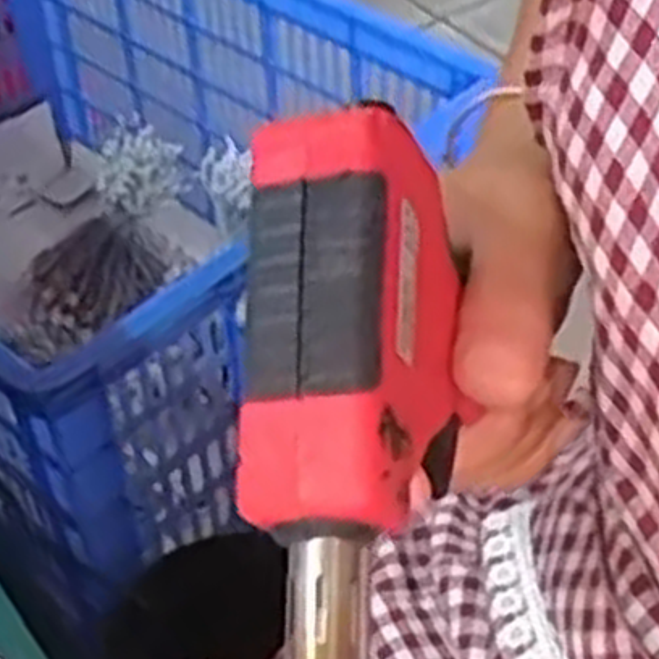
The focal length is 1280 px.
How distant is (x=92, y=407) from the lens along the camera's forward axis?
2.747ft

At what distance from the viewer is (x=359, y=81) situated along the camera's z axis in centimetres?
112.2

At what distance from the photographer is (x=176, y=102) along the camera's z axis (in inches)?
52.20

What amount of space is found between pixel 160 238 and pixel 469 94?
18.94 inches

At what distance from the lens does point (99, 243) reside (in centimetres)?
133.9

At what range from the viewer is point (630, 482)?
29.9cm

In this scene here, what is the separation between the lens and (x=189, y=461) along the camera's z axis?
96.9 cm

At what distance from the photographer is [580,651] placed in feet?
1.143

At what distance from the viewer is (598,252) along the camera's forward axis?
269 mm

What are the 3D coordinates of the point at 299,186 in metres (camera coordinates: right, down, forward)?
(-0.006, -0.027, 0.245)

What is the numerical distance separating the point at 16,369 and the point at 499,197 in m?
0.549

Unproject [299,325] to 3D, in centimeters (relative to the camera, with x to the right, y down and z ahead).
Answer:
(-0.5, -0.1, 23.6)

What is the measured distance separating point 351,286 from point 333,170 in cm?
2.4

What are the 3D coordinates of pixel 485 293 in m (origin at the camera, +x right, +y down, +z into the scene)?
(0.035, -0.008, 0.285)

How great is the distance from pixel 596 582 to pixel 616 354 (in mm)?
101

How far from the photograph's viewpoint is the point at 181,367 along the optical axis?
888mm

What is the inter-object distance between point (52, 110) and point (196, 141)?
0.274m
